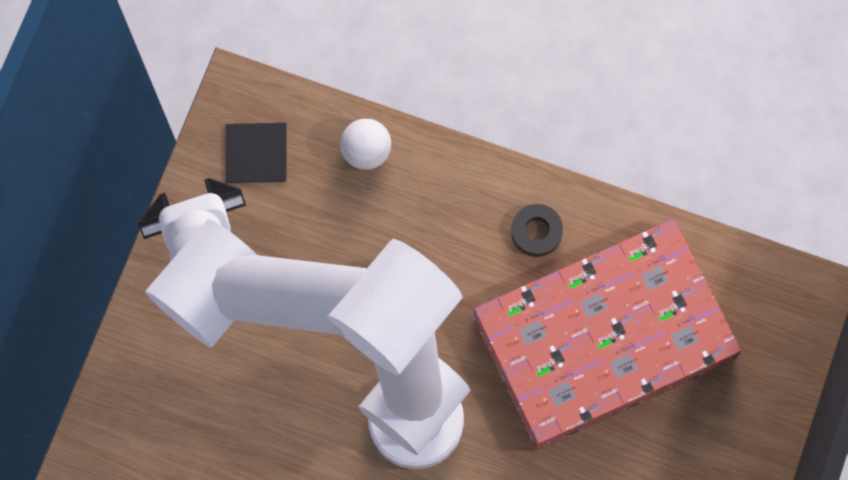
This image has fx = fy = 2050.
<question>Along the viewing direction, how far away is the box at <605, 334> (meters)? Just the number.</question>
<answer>2.59</answer>
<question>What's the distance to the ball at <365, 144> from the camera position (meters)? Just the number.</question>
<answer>2.65</answer>
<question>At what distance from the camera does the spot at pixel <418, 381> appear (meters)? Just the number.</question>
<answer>2.22</answer>
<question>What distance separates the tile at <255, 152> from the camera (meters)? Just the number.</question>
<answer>2.71</answer>
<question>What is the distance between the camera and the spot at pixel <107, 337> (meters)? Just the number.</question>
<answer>2.65</answer>
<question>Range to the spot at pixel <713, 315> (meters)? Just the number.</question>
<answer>2.59</answer>
